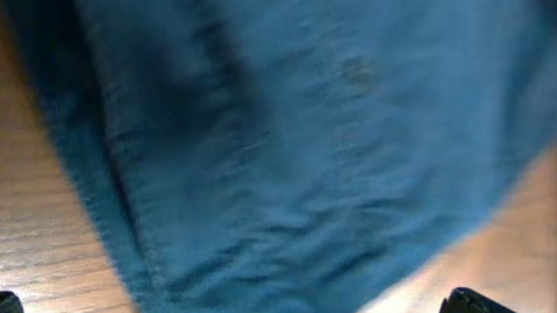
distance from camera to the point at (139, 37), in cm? approximately 13.7 cm
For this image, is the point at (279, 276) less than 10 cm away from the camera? no
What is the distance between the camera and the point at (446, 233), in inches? approximately 12.3 in
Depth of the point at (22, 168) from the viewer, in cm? approximately 11.5 cm
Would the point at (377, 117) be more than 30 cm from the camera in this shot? no
